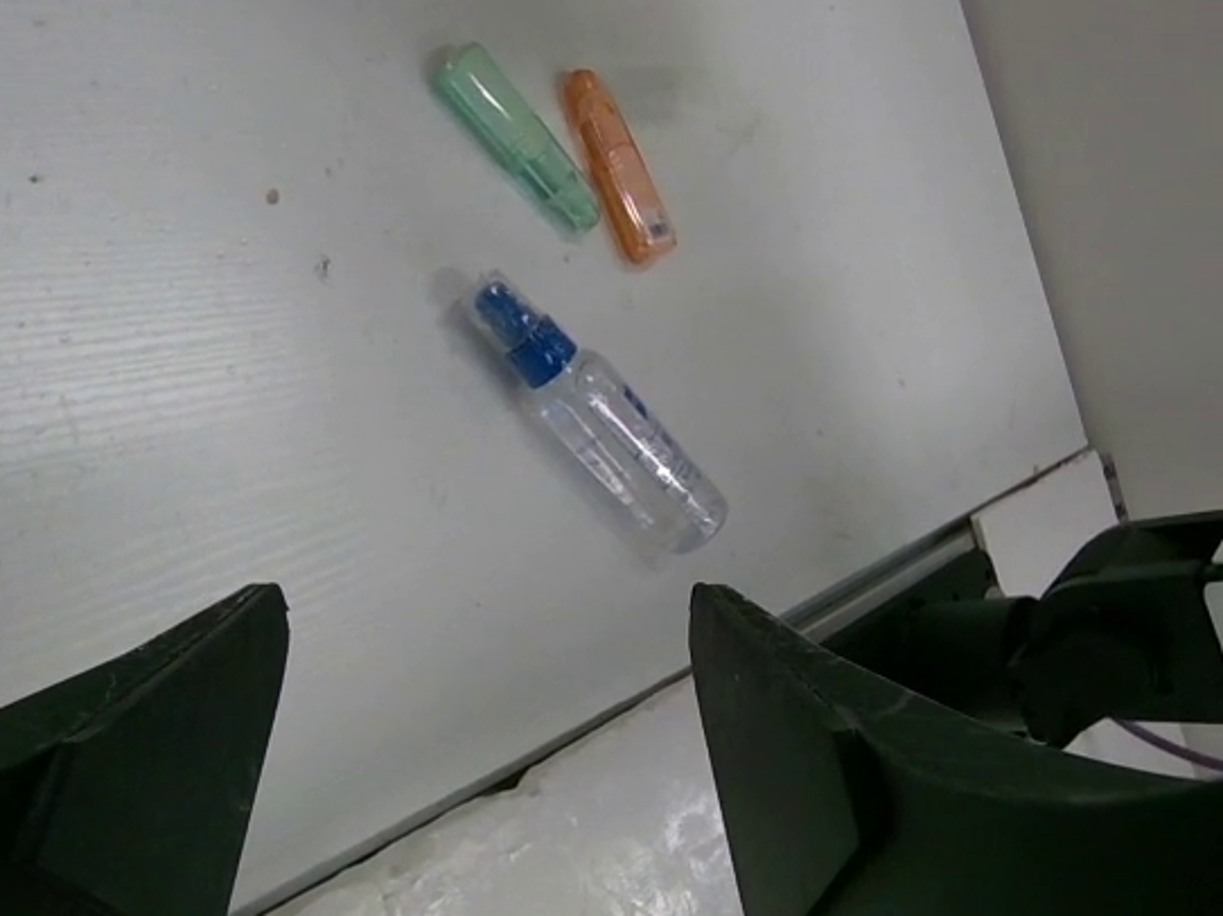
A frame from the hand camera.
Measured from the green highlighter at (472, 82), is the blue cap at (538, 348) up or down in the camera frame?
Down.

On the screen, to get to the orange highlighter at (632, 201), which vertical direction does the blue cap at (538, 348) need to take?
Up.

